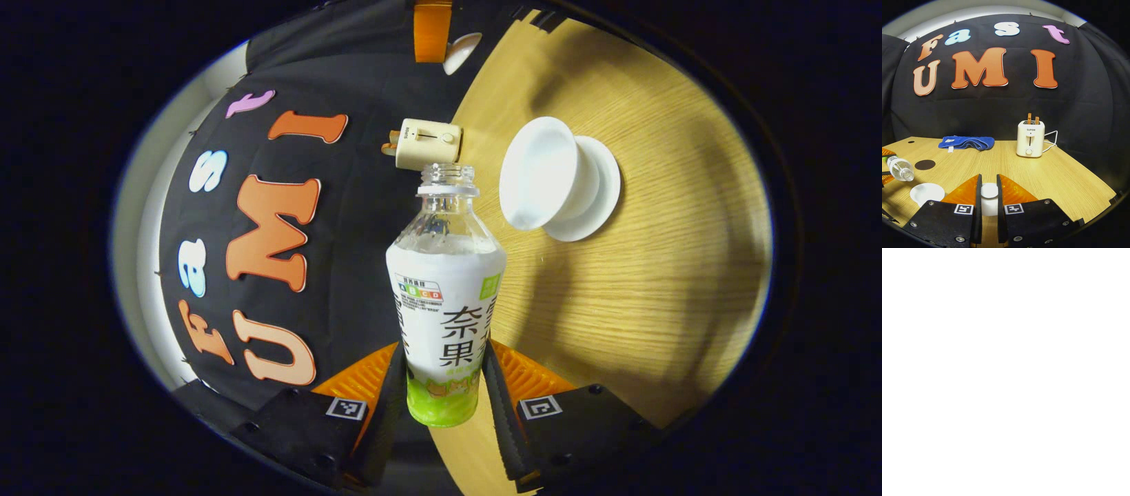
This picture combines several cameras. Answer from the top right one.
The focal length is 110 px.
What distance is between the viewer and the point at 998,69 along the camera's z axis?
0.56 m

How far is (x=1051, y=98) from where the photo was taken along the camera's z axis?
577mm

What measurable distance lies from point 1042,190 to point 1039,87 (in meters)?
0.55

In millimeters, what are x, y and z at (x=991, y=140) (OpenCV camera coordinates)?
(-85, 114, 649)

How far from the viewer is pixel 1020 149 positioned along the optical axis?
1.501 feet

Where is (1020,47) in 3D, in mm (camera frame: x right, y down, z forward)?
(115, -526, 511)

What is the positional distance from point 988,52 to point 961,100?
0.39 m

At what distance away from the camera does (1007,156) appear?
0.47 metres

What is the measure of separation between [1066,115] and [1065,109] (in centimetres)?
4.7

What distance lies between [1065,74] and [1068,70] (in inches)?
1.56

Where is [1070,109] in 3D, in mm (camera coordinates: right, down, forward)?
(395, -95, 573)

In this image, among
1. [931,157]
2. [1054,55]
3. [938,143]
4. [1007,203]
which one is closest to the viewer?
[1007,203]

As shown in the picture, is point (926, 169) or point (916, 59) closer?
point (926, 169)

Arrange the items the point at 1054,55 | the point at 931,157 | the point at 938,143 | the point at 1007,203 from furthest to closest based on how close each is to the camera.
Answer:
the point at 938,143 > the point at 1054,55 > the point at 931,157 > the point at 1007,203

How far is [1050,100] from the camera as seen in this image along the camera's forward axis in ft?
1.90

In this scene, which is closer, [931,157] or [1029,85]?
[931,157]

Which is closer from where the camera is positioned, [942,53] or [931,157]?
[931,157]

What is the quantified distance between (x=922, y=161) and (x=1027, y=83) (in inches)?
27.42

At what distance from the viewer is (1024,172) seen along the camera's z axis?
337 millimetres

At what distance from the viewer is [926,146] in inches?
21.41

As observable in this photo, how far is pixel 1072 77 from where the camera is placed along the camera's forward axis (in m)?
0.52

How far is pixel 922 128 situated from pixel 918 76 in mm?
482

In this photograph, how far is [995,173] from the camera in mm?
332
